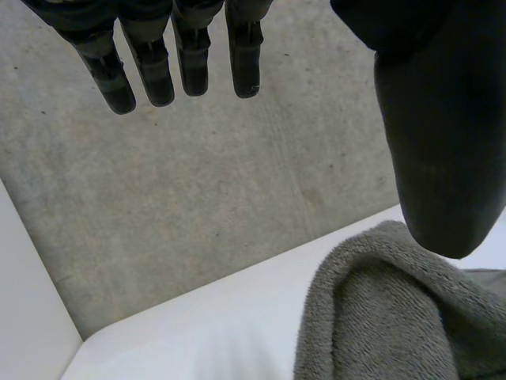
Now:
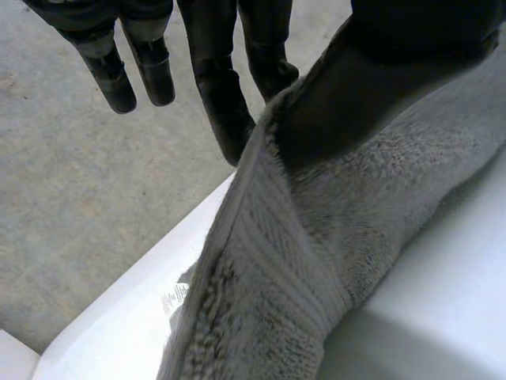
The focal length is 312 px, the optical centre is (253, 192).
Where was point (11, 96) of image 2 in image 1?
[145, 120]
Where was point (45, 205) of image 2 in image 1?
[135, 216]
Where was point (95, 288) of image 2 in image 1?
[145, 301]
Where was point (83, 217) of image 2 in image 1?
[160, 237]
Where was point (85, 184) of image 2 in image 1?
[172, 210]
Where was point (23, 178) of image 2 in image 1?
[127, 188]
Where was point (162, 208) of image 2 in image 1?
[227, 253]
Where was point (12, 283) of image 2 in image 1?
[86, 271]
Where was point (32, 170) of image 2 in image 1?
[137, 184]
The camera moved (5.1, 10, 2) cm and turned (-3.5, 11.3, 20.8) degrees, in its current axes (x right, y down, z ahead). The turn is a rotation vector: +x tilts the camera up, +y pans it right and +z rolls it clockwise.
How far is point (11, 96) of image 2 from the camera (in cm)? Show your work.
In image 1: (145, 120)
Lens distortion: small
Corrected for the turn = (145, 120) rotated by (3.5, -11.3, -20.8) degrees = (44, 152)
Disparity in y = 152 - 96 = 56 px
Pixels from centre = 152 - 192 = -40 px
Depth = (focal length * move down - pixels from centre * move ahead) / disparity = (312 * 10 - (-40) * 2) / 56 = (3120 - (-80)) / 56 = 3200 / 56 = 57.1 cm
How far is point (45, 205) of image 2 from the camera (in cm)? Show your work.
In image 1: (135, 216)
Lens distortion: small
Corrected for the turn = (135, 216) rotated by (3.5, -11.3, -20.8) degrees = (76, 254)
Disparity in y = 254 - 205 = 49 px
Pixels from centre = 254 - 192 = 62 px
Depth = (focal length * move down - pixels from centre * move ahead) / disparity = (312 * 10 - 62 * 2) / 49 = (3120 - 124) / 49 = 2996 / 49 = 61.1 cm
